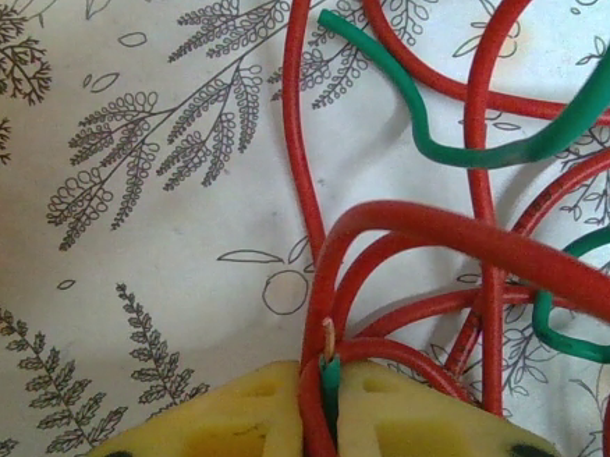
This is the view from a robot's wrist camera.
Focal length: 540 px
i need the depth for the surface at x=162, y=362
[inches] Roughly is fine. 4 in
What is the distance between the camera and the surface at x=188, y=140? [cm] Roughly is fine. 10 cm
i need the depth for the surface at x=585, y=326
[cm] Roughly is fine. 10 cm
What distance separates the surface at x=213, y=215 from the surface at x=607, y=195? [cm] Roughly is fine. 7 cm
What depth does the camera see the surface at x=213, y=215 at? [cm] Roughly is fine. 10 cm
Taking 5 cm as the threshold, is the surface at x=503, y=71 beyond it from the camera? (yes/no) Yes
